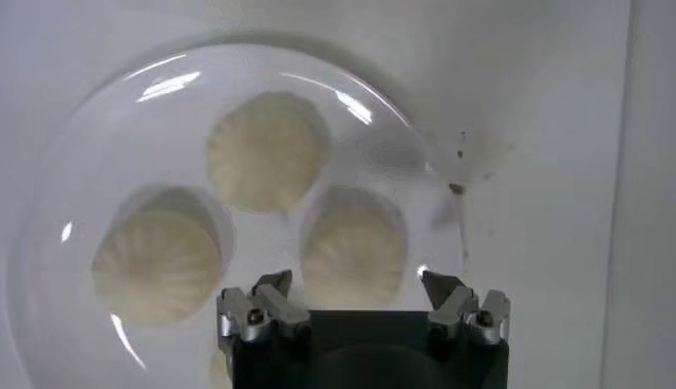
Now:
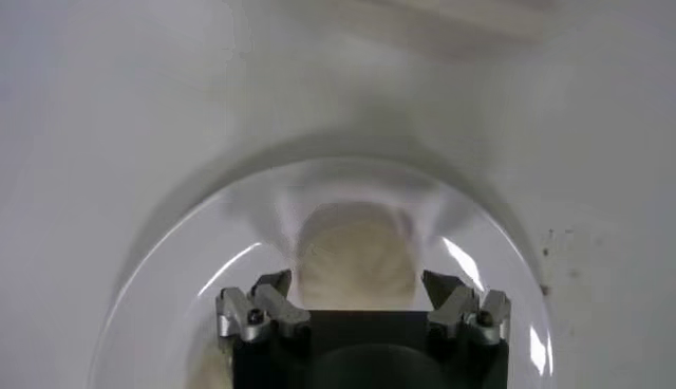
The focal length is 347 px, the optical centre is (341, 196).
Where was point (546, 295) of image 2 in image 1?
[461, 194]
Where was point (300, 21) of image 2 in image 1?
out of view
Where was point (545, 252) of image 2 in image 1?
[460, 154]
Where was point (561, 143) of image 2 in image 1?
[467, 48]
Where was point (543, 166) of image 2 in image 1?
[451, 70]
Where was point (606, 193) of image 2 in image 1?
[516, 98]
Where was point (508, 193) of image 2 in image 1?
[417, 96]
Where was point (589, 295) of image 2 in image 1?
[505, 197]
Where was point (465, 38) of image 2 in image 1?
out of view
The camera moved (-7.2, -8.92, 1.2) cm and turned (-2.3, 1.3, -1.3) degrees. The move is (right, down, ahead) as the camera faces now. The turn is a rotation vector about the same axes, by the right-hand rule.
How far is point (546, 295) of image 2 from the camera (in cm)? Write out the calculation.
Same point in image 1: (461, 194)
Lens distortion: small
Corrected for the turn = (461, 194) rotated by (2.3, -1.3, 1.3) degrees = (453, 183)
Parallax in y = 183 − 295 = -112 px
Pixels from centre = 183 − 196 = -13 px
Depth = (focal length × move down − pixels from centre × move ahead) ÷ parallax = (347 × (-8.92) − (-13) × 1.2) ÷ (-112) = (-3095.24 − (-15.6)) ÷ (-112) = -3079.64 ÷ (-112) = 27.5 cm
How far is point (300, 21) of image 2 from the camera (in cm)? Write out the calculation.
Same point in image 1: out of view, so can't triangulate
Depth by eye ≈ 23.8 cm
